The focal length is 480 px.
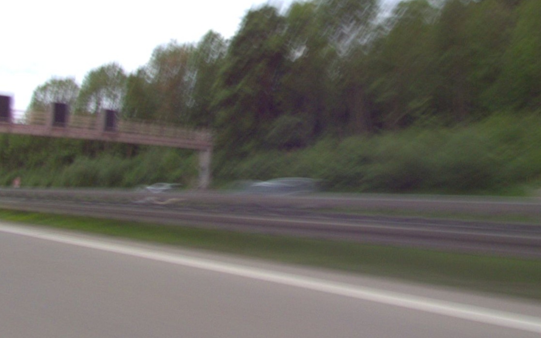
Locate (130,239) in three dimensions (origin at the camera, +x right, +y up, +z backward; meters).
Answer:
(-3.36, -1.65, -11.80)

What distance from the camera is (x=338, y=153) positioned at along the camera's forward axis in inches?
1818

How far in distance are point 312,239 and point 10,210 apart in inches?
607

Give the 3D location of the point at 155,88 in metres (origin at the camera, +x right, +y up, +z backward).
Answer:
(-15.36, 10.59, -66.14)

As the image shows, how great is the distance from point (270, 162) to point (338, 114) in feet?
57.8

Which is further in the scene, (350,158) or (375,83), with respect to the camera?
(375,83)

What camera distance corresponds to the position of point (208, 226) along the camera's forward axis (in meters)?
10.5

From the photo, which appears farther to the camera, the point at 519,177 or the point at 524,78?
the point at 524,78

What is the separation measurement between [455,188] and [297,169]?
14.8m

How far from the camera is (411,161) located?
34137 mm

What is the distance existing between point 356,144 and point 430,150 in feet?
30.2

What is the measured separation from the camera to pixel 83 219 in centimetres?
1562

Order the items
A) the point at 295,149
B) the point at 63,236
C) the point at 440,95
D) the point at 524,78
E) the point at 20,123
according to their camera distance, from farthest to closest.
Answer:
the point at 295,149, the point at 440,95, the point at 524,78, the point at 20,123, the point at 63,236

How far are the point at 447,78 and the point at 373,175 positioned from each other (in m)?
20.1

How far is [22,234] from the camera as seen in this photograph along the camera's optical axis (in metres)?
13.7

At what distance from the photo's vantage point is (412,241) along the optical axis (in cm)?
714

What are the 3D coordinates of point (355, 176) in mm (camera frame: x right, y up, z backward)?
(6796, -589, -38235)

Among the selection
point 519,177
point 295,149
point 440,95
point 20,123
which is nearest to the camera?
point 519,177

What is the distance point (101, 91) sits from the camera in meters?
78.8

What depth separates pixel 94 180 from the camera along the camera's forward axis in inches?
2719

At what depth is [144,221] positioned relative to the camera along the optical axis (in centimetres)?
1227

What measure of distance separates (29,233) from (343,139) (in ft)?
134

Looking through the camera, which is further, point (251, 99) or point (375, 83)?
point (375, 83)
